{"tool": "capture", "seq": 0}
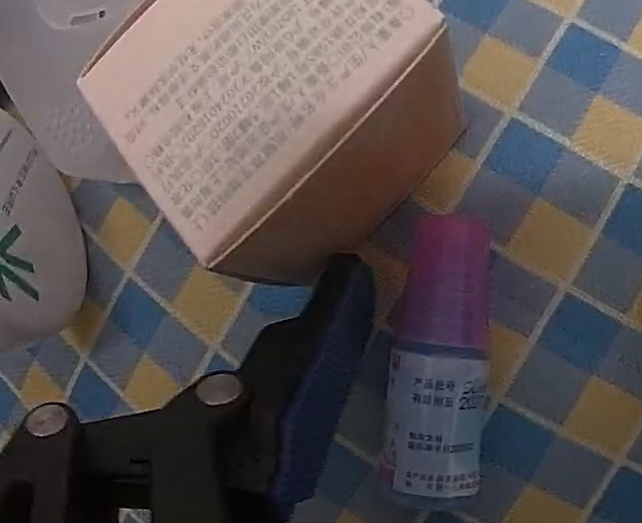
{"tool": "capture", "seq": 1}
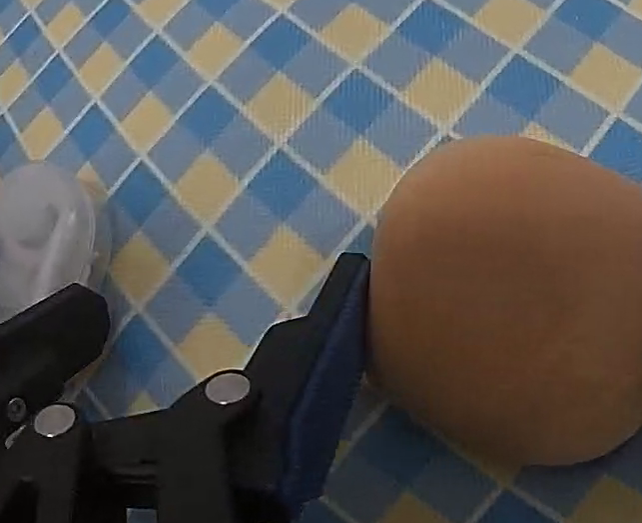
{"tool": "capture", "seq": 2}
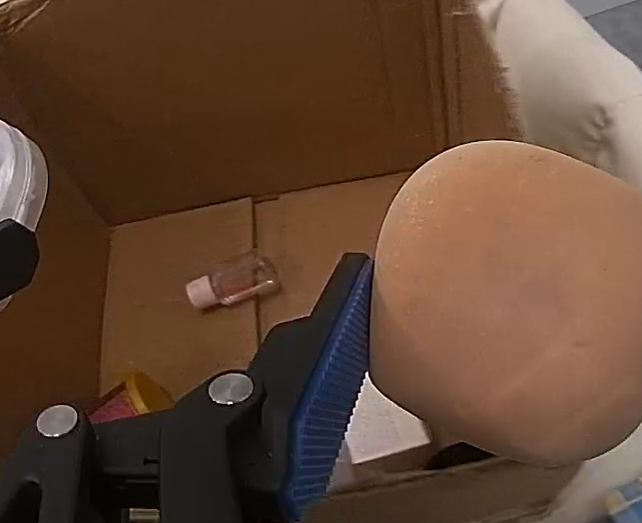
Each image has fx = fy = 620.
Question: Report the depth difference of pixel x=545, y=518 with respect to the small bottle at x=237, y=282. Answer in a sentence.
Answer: My estimate is -98 mm.

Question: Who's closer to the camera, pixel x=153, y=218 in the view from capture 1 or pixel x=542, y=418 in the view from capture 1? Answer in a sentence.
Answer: Pretty sure it's pixel x=542, y=418 in the view from capture 1.

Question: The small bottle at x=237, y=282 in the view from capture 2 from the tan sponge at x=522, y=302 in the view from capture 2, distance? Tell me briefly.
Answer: About 332 mm, straight-line.

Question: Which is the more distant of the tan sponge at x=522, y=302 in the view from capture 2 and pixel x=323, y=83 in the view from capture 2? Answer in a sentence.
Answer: Pixel x=323, y=83 in the view from capture 2 lies farther out.

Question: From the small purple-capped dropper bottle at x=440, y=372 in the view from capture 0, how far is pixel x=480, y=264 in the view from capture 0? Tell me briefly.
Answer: Straight line: 22 mm.

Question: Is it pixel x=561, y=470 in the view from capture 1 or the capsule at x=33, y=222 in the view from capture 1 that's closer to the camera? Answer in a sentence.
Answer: Pixel x=561, y=470 in the view from capture 1 is in front.

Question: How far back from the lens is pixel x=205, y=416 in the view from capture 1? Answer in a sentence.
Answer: It's about 83 mm away.

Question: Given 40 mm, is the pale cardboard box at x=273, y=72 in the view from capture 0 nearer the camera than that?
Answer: no

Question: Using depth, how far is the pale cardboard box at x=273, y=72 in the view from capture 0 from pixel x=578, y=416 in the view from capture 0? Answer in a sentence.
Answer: They're about 88 mm apart.

